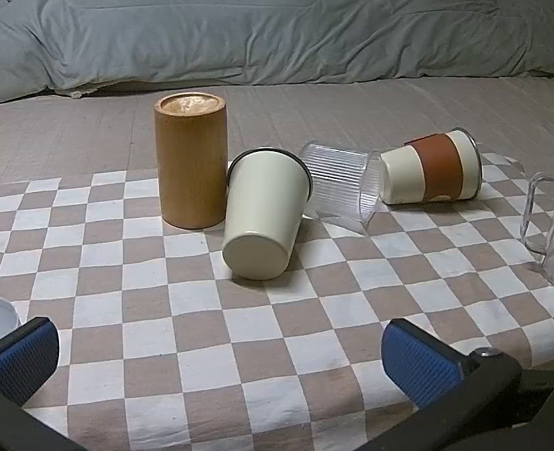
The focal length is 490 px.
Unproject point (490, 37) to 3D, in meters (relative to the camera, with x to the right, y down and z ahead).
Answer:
(0.621, -0.519, 1.229)

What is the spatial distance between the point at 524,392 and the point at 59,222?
471 mm

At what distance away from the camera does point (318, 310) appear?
0.389 meters

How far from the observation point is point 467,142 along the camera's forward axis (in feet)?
1.636

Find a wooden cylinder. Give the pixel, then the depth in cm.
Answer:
[189, 170], 44.6 cm

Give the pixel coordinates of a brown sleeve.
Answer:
(431, 166)

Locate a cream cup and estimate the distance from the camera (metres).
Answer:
(263, 214), 0.402 metres

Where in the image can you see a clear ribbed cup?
[339,181]

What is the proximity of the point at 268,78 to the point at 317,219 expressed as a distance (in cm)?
70.5

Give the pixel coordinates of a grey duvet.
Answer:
[286,10]

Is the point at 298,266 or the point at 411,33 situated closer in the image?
the point at 298,266

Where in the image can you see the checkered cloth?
(155, 320)

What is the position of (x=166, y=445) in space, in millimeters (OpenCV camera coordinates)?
(-67, 141, 286)

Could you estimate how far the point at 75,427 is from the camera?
280 mm

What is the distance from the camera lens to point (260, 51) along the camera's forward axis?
1085mm

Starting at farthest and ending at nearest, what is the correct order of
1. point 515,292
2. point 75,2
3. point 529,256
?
point 75,2
point 529,256
point 515,292

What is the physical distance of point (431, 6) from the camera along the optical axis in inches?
48.28

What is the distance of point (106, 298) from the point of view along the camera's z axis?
0.384 m

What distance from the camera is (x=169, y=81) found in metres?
1.046

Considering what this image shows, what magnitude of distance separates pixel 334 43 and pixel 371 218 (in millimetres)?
767

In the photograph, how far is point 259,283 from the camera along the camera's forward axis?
41.5cm

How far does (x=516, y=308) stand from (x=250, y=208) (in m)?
0.251

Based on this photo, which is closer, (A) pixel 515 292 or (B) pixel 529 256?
(A) pixel 515 292
